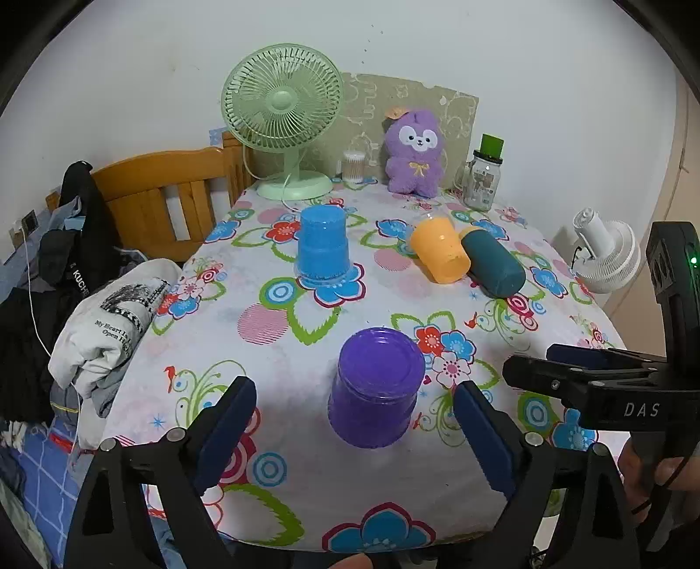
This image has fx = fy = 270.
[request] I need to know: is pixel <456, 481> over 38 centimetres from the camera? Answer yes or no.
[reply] no
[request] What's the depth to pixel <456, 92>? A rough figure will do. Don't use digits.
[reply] forty-eight centimetres
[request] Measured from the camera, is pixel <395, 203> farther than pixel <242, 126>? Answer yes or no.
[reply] yes
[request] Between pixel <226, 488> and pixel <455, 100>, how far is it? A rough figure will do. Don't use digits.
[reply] eighty-one centimetres
